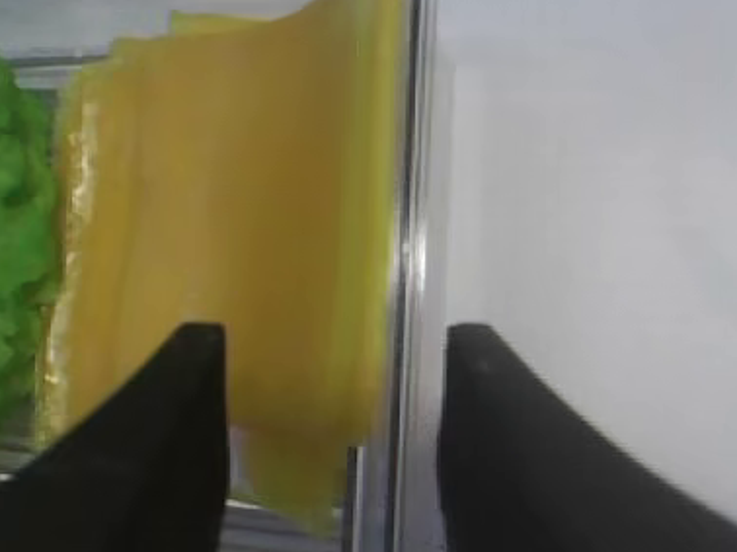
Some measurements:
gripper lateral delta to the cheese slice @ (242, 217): 0.7 inches left.
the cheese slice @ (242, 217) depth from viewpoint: 7.3 inches.
